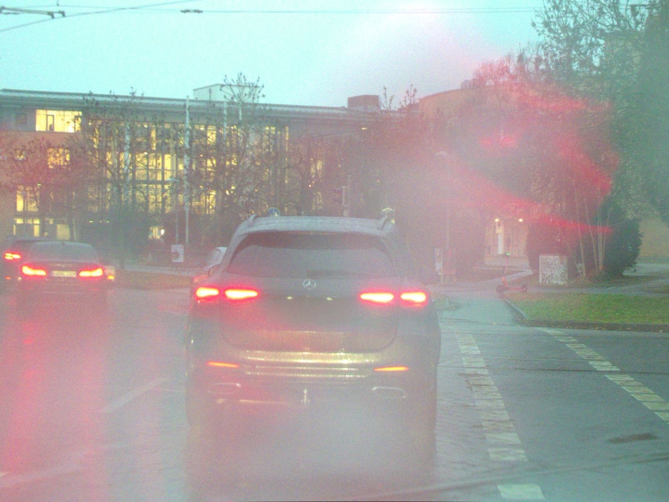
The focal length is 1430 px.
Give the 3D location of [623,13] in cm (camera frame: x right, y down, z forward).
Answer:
(573, -468, 2833)

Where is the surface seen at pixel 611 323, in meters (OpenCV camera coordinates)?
(5.30, 1.38, 27.36)

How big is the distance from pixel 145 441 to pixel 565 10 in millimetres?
21634

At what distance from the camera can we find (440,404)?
954cm

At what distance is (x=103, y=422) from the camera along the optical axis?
9480mm

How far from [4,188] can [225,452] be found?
26.9 meters

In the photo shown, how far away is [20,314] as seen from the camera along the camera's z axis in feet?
116

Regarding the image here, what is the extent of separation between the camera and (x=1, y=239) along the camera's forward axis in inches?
1389

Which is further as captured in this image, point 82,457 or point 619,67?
point 619,67

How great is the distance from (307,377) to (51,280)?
19.7 meters

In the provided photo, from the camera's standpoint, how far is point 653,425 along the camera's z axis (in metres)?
11.4

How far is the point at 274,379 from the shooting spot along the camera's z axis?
31.5 feet

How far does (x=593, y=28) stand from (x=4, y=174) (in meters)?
15.0

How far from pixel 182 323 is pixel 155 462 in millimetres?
927

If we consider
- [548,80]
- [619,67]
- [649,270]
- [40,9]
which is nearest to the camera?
[40,9]

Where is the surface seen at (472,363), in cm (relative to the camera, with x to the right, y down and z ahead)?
(92, 75, 953)

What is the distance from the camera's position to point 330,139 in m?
9.59

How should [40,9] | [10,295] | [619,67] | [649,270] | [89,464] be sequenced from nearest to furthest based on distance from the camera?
[89,464]
[40,9]
[619,67]
[10,295]
[649,270]

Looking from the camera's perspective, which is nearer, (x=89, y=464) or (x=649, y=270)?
(x=89, y=464)

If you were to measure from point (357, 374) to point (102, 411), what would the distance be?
170 centimetres

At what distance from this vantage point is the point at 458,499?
940cm

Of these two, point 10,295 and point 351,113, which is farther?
point 10,295

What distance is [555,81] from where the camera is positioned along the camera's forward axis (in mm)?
31100
